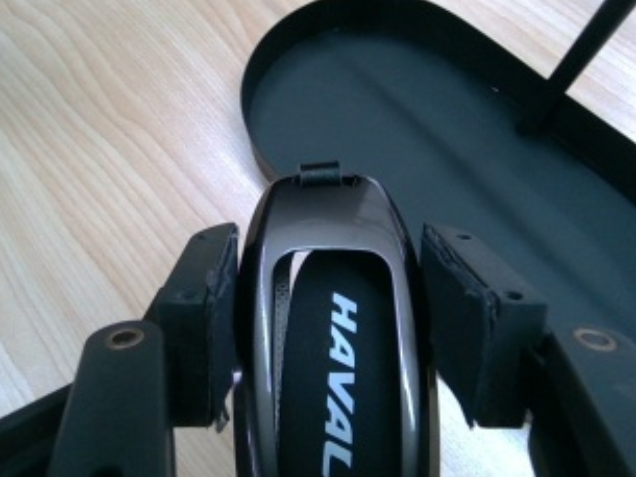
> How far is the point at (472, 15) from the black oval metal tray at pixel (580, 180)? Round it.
Straight line: 14 cm.
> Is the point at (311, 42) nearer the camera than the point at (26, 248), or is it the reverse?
Pretty sure it's the point at (26, 248).
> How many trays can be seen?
There is one tray in view.
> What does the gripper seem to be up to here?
Gripping a HAVAL-branded item near a tray
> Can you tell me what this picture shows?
A black gripper is around a glossy dark item with HAVAL in white letters, above a light wood-grain surface with a dark, round-ended tray on it.
